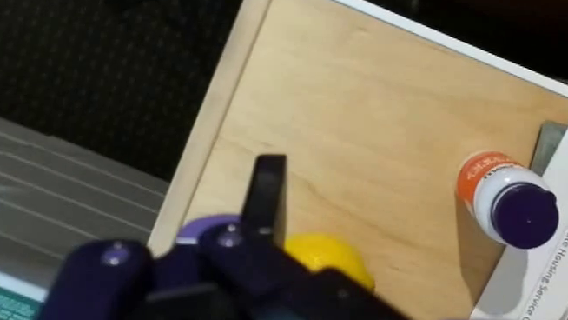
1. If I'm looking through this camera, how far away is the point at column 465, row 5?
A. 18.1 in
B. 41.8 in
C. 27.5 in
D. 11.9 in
B
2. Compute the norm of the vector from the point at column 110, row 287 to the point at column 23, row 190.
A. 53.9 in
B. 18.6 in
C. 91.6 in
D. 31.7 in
D
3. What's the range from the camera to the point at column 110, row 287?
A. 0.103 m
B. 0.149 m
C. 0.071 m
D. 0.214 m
A
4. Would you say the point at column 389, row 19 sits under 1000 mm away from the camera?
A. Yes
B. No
A
